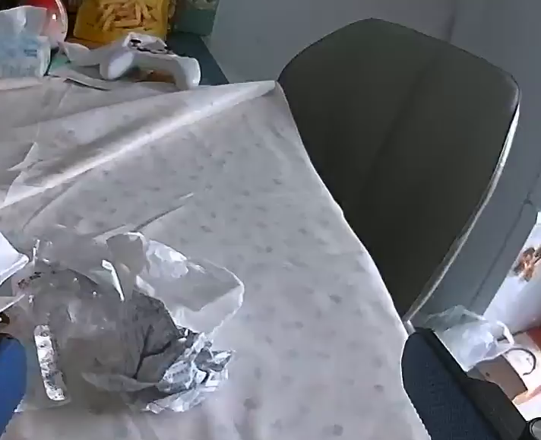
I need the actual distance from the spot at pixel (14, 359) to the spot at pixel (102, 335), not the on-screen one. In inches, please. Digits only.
5.8
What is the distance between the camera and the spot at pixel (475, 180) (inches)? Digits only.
25.4
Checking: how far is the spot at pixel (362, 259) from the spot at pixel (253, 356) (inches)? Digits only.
6.4
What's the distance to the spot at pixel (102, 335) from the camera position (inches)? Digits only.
9.3
